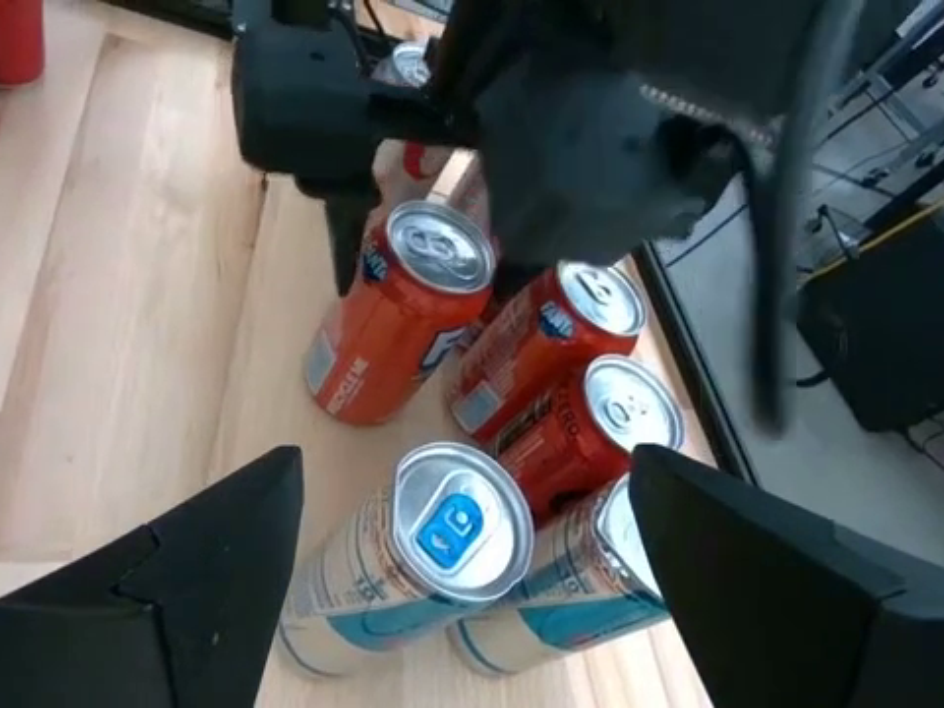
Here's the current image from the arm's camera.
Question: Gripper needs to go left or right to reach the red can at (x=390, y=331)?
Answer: Left

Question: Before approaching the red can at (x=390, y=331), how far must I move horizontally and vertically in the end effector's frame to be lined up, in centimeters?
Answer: 2.2 centimeters left, 3.6 centimeters down

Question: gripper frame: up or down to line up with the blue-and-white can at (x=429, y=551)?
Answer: Down

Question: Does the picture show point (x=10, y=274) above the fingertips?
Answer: Yes

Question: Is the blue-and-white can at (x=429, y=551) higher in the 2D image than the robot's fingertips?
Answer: No

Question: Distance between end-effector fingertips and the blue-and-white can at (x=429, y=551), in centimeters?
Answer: 9.0 centimeters

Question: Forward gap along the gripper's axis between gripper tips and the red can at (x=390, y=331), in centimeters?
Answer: 18.3 centimeters

